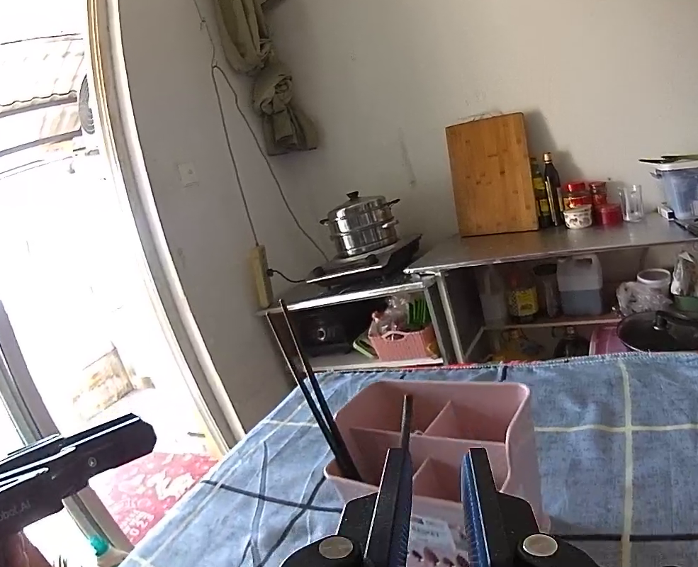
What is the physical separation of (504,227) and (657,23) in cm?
100.5

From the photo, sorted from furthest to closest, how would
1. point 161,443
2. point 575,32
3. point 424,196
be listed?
point 161,443
point 424,196
point 575,32

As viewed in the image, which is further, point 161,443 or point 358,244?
point 161,443

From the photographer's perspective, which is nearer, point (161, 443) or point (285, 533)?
point (285, 533)

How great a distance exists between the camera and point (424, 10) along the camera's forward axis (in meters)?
1.48

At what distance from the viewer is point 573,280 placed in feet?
4.51

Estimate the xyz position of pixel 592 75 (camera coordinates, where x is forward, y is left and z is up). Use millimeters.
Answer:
(1249, -804, 781)

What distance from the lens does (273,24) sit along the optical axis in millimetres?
1802

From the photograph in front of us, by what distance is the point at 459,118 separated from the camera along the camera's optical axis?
1.56 meters

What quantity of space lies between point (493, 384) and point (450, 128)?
1461mm

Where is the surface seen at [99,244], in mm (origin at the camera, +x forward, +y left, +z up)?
(3236, 2109, 404)

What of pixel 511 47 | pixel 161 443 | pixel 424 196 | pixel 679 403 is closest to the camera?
pixel 679 403

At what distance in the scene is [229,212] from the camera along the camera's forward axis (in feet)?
5.30

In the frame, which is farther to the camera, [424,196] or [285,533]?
[424,196]

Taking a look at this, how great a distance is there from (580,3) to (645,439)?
1.54m

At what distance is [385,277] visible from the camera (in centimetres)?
143.5

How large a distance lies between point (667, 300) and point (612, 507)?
4.011 feet

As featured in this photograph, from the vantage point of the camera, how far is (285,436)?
0.61 m

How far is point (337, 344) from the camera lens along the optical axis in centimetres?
166.3

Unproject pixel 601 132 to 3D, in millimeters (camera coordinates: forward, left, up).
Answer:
(1296, -853, 573)

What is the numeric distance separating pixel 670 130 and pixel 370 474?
5.003ft

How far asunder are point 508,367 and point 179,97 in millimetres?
1496

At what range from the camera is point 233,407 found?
154.2 cm
